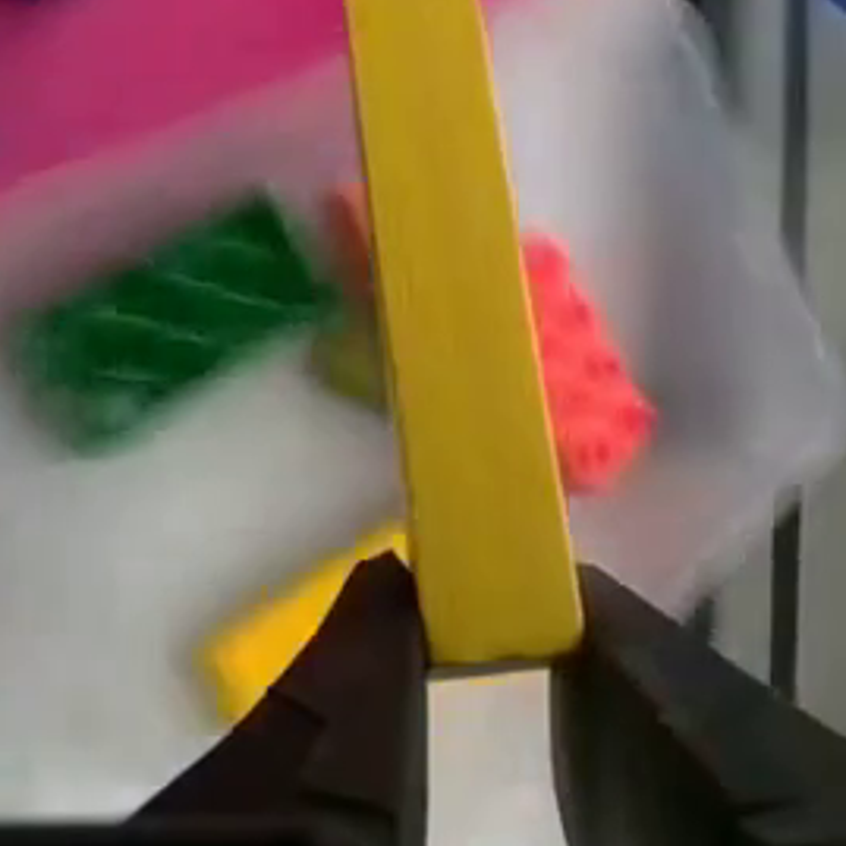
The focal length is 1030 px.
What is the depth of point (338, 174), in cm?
23.3
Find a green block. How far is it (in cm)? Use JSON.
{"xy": [111, 350], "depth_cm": 20.1}
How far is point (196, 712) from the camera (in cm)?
22.9
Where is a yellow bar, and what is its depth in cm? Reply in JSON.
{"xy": [489, 526], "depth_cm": 9.0}
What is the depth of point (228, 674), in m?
0.225
